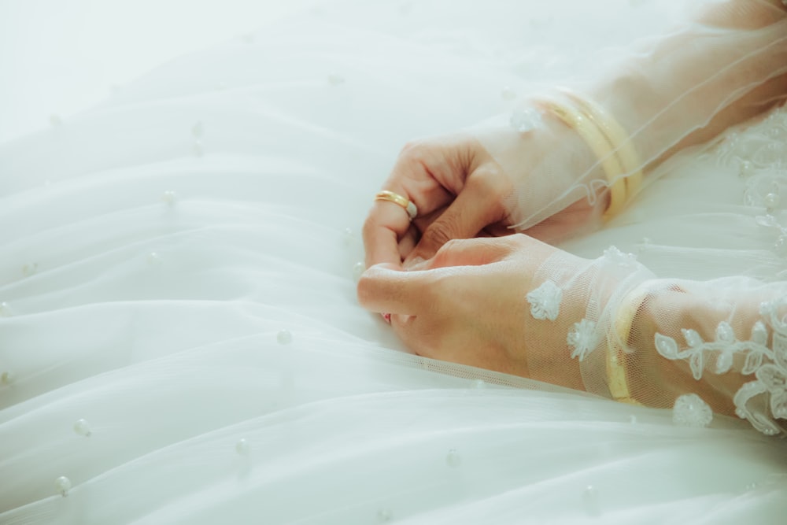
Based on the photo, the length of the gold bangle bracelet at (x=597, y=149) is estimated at 6.2 cm.
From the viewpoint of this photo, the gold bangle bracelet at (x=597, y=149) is 59.2 cm away.
